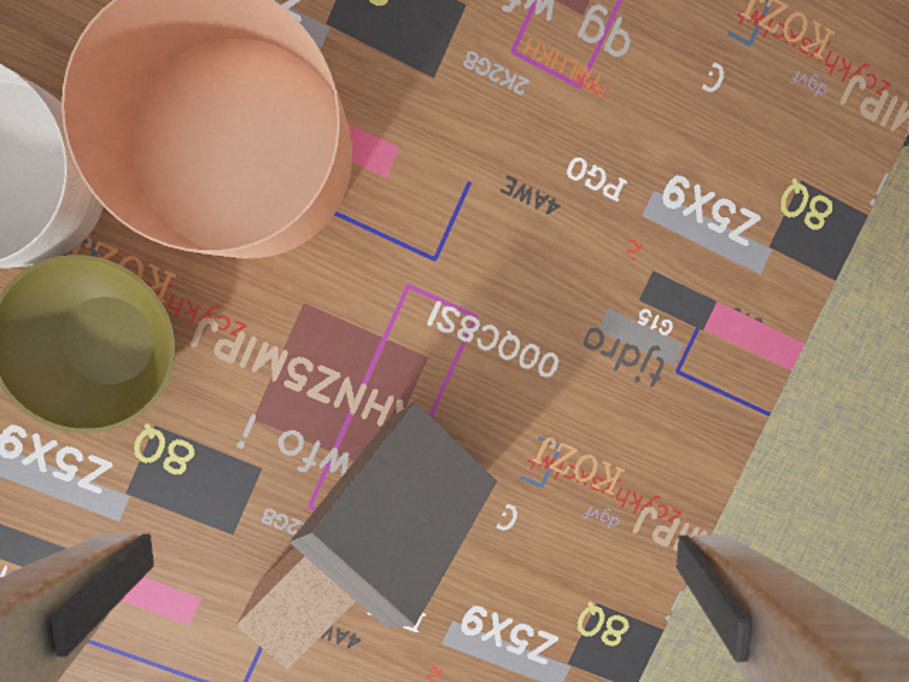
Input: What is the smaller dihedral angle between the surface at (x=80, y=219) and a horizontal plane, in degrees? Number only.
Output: 87
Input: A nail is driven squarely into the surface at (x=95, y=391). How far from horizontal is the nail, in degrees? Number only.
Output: 47
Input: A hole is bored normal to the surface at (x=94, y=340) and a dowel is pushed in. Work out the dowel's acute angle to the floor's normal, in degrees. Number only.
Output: 0
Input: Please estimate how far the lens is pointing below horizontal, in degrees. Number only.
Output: 83
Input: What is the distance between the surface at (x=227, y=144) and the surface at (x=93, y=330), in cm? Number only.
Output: 14.9
